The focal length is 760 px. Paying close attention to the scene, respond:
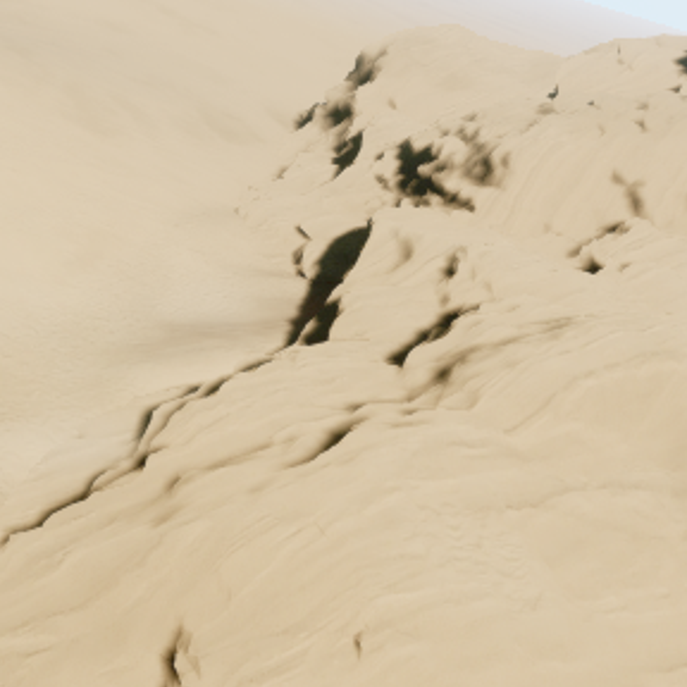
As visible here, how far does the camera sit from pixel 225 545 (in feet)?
74.5

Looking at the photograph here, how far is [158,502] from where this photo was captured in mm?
24996

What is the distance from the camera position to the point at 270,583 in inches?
867

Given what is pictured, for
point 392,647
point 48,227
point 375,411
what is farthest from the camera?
point 48,227

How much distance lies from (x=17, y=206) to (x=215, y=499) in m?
25.1

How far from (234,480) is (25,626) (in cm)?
763

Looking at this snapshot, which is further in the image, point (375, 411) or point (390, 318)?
point (390, 318)

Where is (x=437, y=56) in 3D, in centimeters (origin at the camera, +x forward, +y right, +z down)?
(6853, 824, -2602)

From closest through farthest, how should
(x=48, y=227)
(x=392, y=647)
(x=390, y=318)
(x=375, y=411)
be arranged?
(x=392, y=647) → (x=375, y=411) → (x=390, y=318) → (x=48, y=227)

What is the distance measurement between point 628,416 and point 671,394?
1.76m

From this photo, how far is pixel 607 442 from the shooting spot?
2709cm

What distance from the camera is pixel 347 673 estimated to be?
20.9 metres

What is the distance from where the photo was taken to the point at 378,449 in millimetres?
24045

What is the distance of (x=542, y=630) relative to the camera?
867 inches

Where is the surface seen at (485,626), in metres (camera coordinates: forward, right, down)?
(21.31, 3.24, 6.82)

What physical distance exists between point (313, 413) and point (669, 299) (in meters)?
17.7

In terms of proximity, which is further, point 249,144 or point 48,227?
point 249,144

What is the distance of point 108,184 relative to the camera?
47.3 m

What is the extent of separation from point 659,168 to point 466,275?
1250cm

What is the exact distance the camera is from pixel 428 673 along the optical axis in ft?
67.4

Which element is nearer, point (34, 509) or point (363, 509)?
point (363, 509)

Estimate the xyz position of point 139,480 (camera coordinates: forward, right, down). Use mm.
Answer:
(26261, -7095, 4627)

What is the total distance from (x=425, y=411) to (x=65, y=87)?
43694mm
